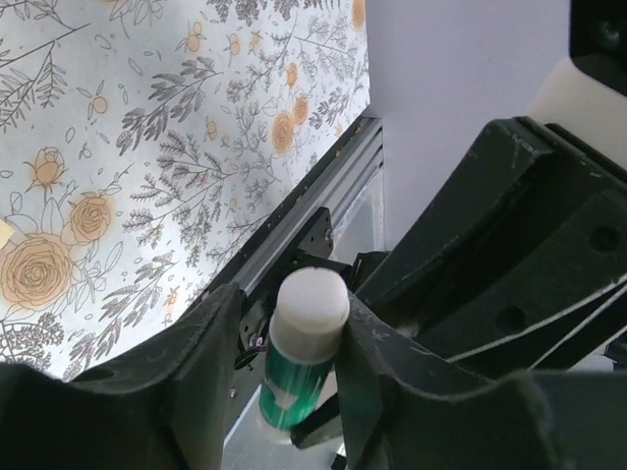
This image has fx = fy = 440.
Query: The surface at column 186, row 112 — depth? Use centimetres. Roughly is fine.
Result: 30 cm
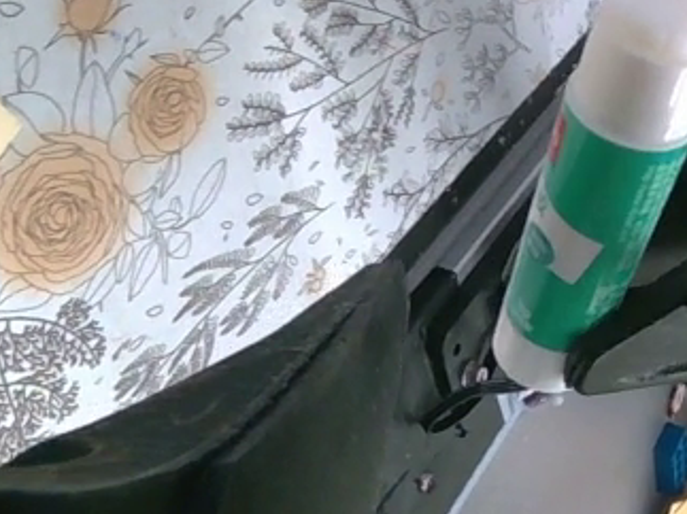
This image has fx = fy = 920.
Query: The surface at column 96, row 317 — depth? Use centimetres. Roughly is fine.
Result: 28 cm
